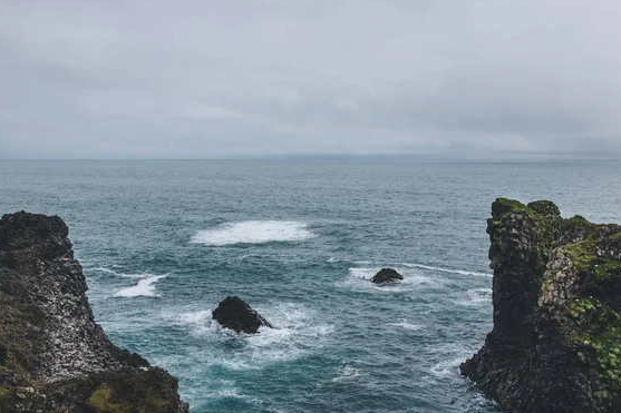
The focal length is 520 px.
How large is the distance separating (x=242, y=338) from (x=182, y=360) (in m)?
7.50

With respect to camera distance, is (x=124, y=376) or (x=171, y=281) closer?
(x=124, y=376)

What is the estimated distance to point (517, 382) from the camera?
43.2m

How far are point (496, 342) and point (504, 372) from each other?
276 centimetres

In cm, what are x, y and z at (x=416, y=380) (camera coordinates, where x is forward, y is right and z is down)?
(4832, 984, 1617)

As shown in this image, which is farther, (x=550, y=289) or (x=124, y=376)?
(x=550, y=289)

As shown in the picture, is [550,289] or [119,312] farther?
[119,312]

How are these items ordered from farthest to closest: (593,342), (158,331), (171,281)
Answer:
(171,281) > (158,331) > (593,342)

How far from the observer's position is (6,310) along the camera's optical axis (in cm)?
3582

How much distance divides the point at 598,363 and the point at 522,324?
1160cm

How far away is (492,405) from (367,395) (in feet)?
34.2

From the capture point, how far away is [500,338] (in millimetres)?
46841

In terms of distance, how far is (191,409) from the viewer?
4205cm

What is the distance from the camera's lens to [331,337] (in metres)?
56.9

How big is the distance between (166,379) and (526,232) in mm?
33653

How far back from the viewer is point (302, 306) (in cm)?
6675

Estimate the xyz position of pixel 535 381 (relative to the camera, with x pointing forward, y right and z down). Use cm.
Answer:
(3905, 1691, 1315)

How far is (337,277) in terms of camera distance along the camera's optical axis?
79526mm

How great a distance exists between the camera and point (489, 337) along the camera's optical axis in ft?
158

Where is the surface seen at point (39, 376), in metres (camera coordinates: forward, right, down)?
(31.82, -16.59, 10.45)

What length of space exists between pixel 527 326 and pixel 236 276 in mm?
45060

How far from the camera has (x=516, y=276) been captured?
149 feet

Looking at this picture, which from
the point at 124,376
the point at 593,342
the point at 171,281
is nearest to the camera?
the point at 124,376
